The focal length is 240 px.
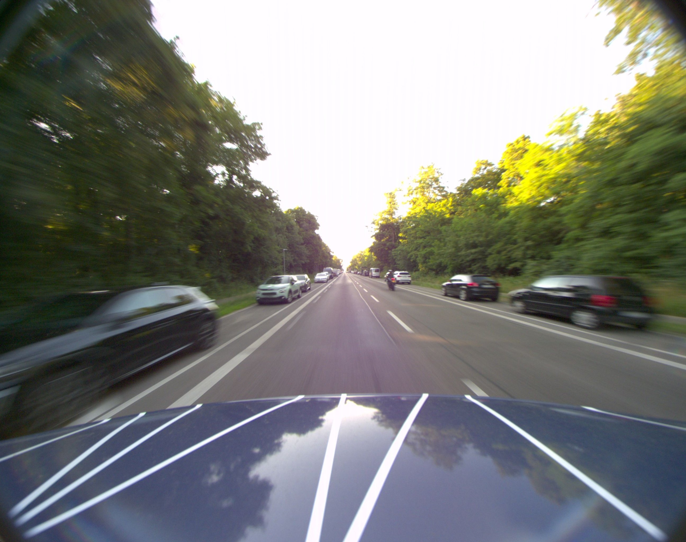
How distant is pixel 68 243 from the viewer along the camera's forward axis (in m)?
7.94

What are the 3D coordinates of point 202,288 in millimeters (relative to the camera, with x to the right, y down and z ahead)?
(-10248, 1036, 17350)

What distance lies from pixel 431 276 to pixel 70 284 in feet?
119

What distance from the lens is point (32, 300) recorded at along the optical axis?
7132 millimetres

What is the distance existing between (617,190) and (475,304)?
8363 millimetres

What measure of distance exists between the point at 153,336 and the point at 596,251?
19007 millimetres

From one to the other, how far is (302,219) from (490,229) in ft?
149

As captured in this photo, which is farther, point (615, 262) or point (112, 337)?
point (615, 262)

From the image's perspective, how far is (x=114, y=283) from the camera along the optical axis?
1046 centimetres

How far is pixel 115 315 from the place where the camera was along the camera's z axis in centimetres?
338

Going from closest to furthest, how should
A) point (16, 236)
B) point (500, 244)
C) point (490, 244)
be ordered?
point (16, 236) < point (500, 244) < point (490, 244)

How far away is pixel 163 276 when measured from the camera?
1307cm

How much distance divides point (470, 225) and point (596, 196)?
11.3 m

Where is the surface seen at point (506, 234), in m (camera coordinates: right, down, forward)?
(14.93, -3.63, 22.17)

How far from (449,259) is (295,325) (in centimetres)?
2442

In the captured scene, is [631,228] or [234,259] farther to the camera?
[234,259]

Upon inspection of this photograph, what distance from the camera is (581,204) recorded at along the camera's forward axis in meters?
15.0

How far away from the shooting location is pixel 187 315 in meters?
4.67

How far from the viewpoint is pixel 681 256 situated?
9322mm

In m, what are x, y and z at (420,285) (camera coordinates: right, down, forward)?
(8.94, 1.44, 28.09)

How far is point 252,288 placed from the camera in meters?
24.8

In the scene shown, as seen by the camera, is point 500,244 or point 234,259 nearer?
point 500,244

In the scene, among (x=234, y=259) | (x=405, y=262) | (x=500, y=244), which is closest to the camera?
(x=500, y=244)
